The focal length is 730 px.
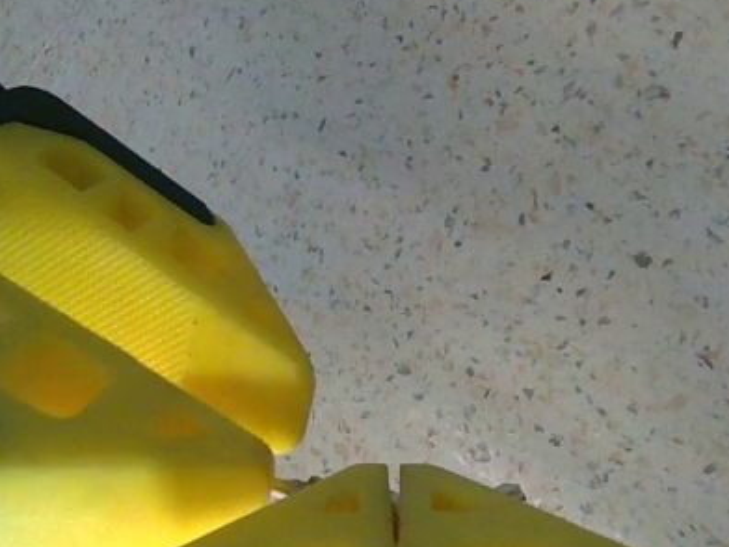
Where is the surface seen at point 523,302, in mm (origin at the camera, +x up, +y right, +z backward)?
(-7, 39, -176)

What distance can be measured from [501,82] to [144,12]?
165 millimetres

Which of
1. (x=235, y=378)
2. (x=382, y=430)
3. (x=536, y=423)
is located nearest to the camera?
(x=235, y=378)

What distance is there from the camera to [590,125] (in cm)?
16.5

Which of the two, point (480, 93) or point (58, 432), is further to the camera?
point (480, 93)

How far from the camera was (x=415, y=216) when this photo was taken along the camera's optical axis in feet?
0.644

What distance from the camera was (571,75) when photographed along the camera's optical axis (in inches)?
6.60

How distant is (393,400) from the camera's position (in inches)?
7.89

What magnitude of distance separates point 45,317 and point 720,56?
0.136 metres

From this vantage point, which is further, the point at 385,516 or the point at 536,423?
the point at 536,423

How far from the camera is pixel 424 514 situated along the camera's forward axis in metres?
0.077

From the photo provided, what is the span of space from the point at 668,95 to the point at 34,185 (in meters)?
0.126

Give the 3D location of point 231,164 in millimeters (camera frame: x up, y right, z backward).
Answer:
(37, -44, -245)

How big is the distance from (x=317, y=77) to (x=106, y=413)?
15.9 cm

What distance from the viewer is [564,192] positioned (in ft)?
0.554

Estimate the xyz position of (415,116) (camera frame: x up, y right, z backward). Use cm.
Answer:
(4.3, 1.4, -19.7)

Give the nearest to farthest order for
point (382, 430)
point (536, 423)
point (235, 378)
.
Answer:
1. point (235, 378)
2. point (536, 423)
3. point (382, 430)

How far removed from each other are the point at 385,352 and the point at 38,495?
0.136 metres

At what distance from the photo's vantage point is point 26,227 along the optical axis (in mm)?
107

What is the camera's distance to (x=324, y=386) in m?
0.217

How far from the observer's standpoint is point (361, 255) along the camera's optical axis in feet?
0.682

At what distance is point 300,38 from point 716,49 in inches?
4.92

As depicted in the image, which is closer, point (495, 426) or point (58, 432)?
point (58, 432)
